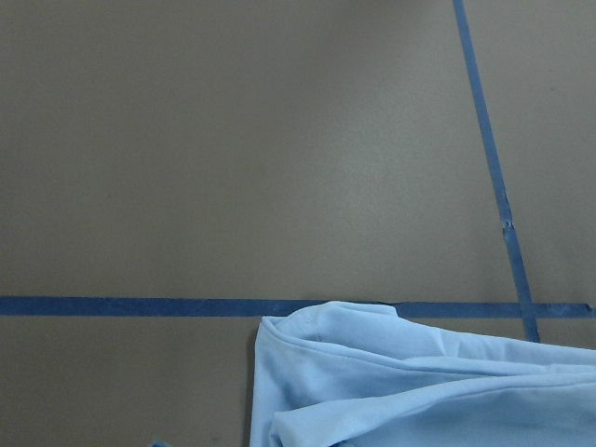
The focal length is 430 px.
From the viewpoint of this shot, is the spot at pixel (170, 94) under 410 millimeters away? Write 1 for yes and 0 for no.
1

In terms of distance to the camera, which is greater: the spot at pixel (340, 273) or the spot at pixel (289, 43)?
the spot at pixel (289, 43)

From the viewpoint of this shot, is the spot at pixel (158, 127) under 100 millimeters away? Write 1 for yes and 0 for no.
0

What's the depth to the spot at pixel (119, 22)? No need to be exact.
roughly 298 millimeters

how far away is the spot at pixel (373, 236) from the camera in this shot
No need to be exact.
roughly 278 millimeters

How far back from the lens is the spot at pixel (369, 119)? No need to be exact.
roughly 311 millimeters

